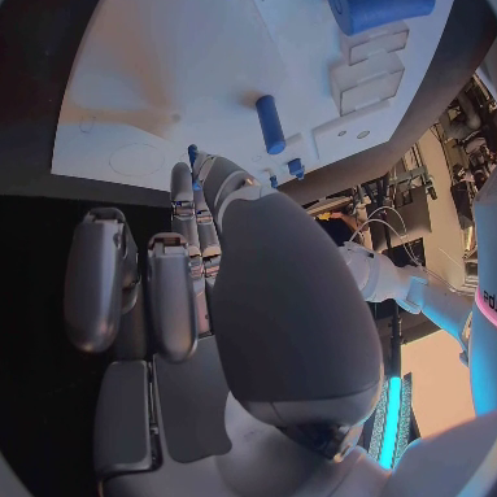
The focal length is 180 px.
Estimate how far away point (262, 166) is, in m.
0.272
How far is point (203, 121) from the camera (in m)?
0.149
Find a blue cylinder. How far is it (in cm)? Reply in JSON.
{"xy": [266, 112], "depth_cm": 12.5}
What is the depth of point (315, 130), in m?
0.204
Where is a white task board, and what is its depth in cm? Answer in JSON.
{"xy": [232, 42], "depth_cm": 8.6}
